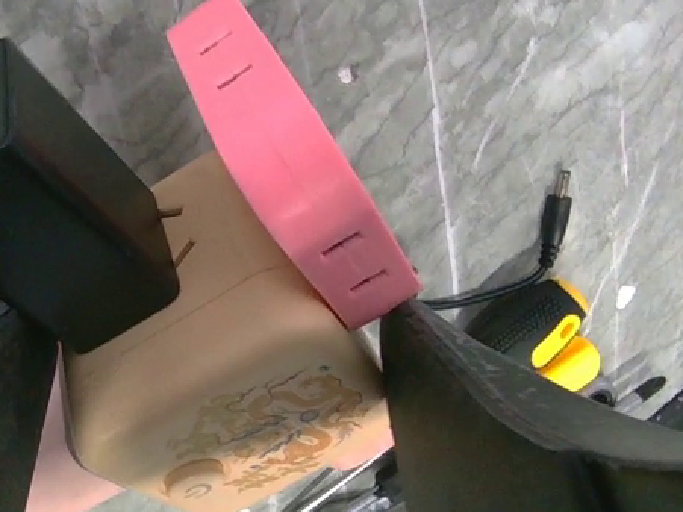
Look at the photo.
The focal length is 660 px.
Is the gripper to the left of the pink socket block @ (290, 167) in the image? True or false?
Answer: true
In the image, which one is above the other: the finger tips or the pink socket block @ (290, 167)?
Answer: the pink socket block @ (290, 167)
